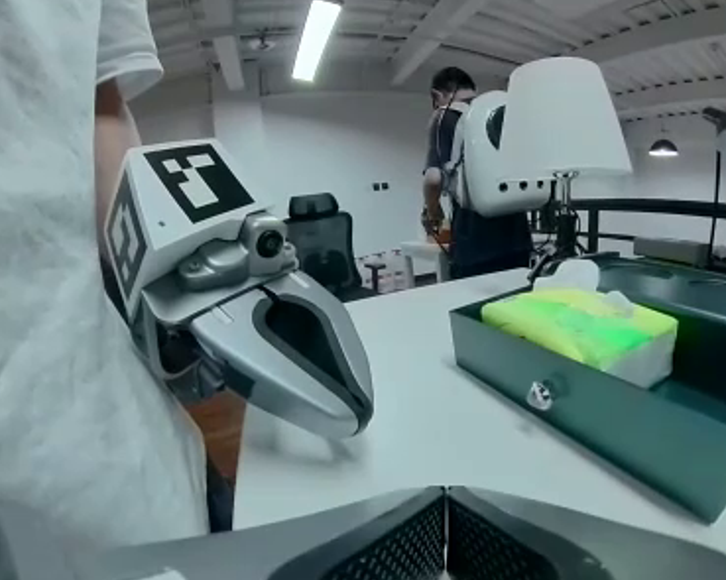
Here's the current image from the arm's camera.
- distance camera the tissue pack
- approximately 16.1 cm
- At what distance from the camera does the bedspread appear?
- I don't see any bedspread in this image.
